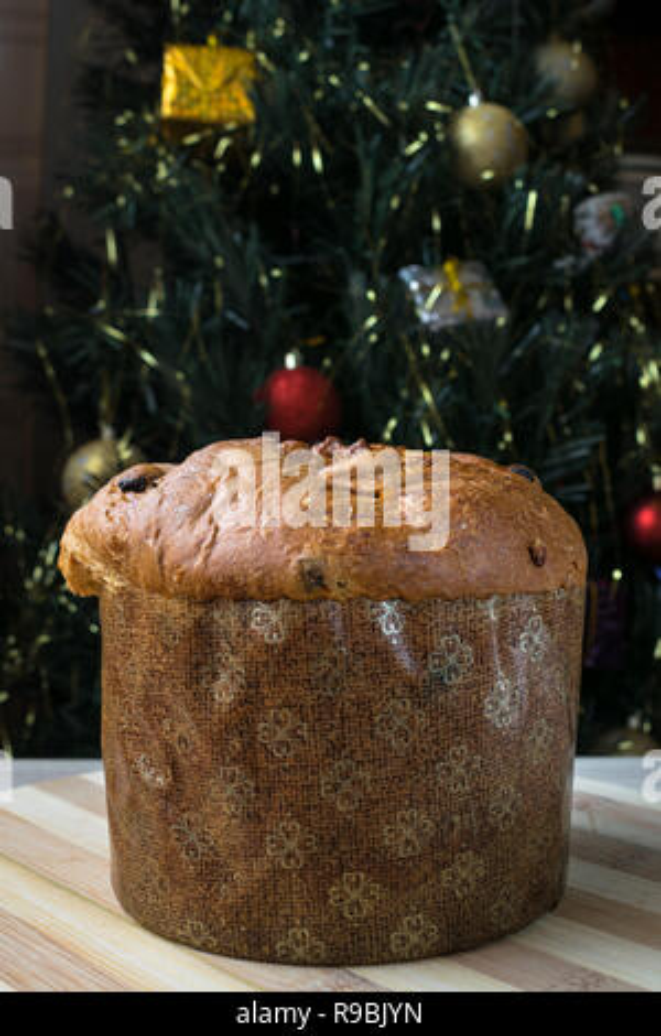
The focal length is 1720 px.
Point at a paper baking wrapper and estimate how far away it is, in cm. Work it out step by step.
Position in the image: (340, 770)
Opposite edges: (106, 779), (569, 761)
Size in the image = √((569 − 106)² + (779 − 761)²) = 463 px
Actual size ≈ 17.6 cm
Depth = focal length × actual size ÷ size in the image = 1720 × 17.6 ÷ 463 = 65.4 cm
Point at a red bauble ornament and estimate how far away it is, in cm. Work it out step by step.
Position in the image: (300, 404)
Opposite edges: (265, 384), (338, 424)
Size in the image = √((338 − 265)² + (424 − 384)²) = 83 px
Actual size ≈ 4.8 cm
Depth = focal length × actual size ÷ size in the image = 1720 × 4.8 ÷ 83 = 99.5 cm
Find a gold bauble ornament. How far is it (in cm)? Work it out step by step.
Position in the image: (488, 144)
Opposite edges: (485, 102), (490, 186)
Size in the image = √((490 − 485)² + (186 − 102)²) = 84 px
Actual size ≈ 5.0 cm
Depth = focal length × actual size ÷ size in the image = 1720 × 5.0 ÷ 84 = 102.4 cm
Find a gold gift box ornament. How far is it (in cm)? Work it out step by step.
Position in the image: (208, 84)
Opposite edges: (164, 78), (250, 89)
Size in the image = √((250 − 164)² + (89 − 78)²) = 87 px
Actual size ≈ 5.3 cm
Depth = focal length × actual size ÷ size in the image = 1720 × 5.3 ÷ 87 = 104.8 cm
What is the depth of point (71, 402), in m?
1.147
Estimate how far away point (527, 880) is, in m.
0.681
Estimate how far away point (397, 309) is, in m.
0.998
